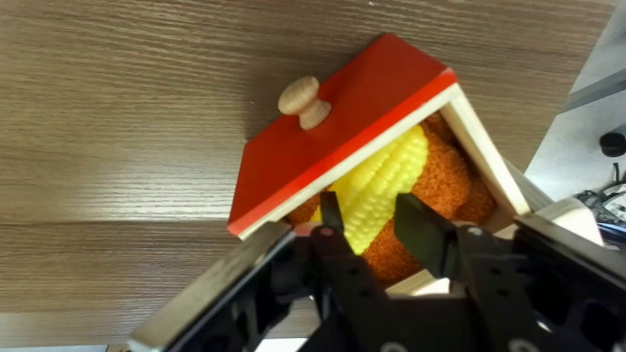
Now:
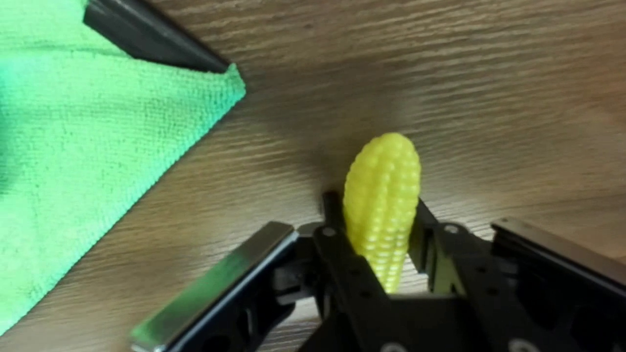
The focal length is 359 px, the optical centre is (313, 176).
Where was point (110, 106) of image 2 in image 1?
out of view
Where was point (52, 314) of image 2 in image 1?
out of view
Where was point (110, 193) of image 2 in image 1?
out of view
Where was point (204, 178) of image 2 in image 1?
out of view
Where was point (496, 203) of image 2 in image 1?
[122, 146]
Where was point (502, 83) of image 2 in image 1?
[103, 50]
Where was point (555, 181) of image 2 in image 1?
[169, 140]
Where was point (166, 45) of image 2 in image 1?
out of view
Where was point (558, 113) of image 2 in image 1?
[157, 87]
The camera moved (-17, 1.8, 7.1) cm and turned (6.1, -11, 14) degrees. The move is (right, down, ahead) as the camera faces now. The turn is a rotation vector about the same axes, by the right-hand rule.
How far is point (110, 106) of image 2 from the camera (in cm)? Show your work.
Same point in image 1: out of view, so can't triangulate
Estimated depth ≈ 14.9 cm
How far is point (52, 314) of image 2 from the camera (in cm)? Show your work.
Same point in image 1: out of view, so can't triangulate
Estimated depth ≈ 20.1 cm
